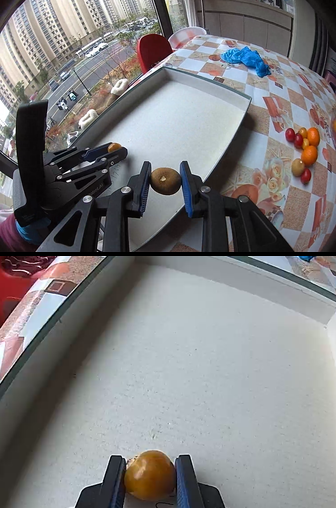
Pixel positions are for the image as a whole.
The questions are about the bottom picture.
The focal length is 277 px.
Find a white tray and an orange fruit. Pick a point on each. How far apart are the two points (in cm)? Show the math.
White tray: at (238, 364), depth ≈ 18.1 cm
Orange fruit: at (149, 475), depth ≈ 10.9 cm
Offset in the image plane ≈ 8.0 cm
Depth offset = 18.1 - 10.9 = 7.2 cm
Total distance = √(offset in the image plane² + depth offset²) = √(8.0² + 7.2²) = 10.8 cm
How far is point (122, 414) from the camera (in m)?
0.149
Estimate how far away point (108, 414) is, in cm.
14.8
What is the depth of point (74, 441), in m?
0.137
